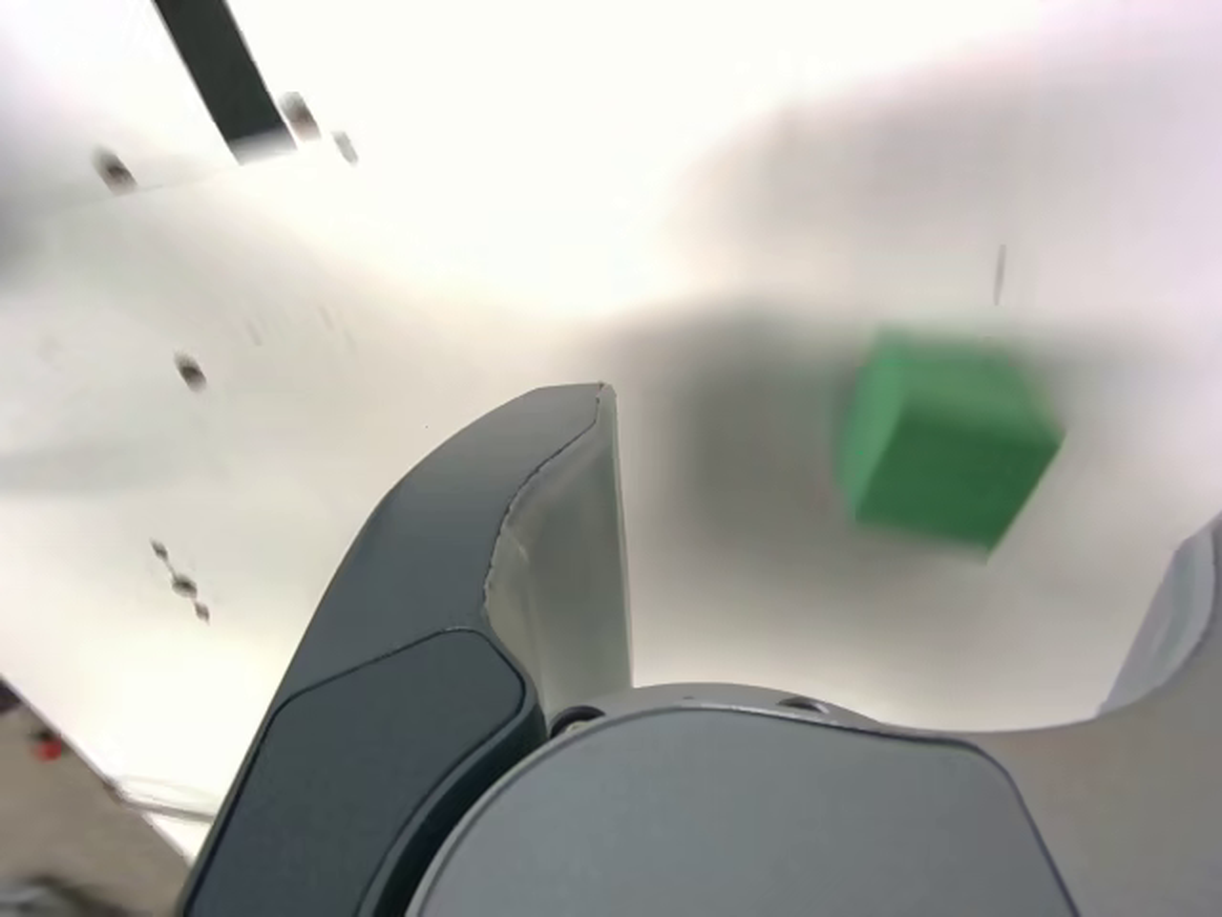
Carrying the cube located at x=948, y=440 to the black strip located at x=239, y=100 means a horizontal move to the left in the frame.
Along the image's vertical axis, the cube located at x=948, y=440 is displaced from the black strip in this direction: down.
